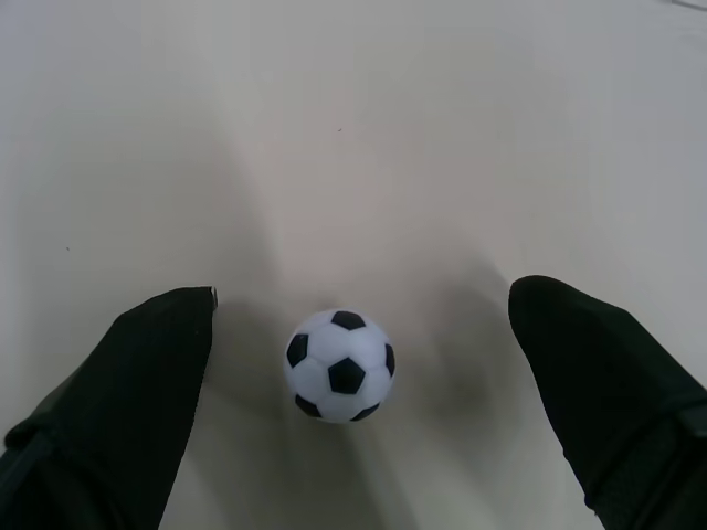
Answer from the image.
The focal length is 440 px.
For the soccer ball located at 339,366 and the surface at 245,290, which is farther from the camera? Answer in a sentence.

Comparing the surface at 245,290 and the soccer ball located at 339,366, the more distant object is the surface at 245,290.

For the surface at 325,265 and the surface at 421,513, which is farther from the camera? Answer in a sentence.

Comparing the surface at 421,513 and the surface at 325,265, the more distant object is the surface at 325,265.

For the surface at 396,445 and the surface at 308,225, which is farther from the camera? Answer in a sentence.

Comparing the surface at 308,225 and the surface at 396,445, the more distant object is the surface at 308,225.

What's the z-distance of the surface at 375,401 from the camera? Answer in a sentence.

The surface at 375,401 appears at a camera distance of 8.1 cm.

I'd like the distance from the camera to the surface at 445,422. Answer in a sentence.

As far as I can tell, the surface at 445,422 is 9.7 cm from the camera.

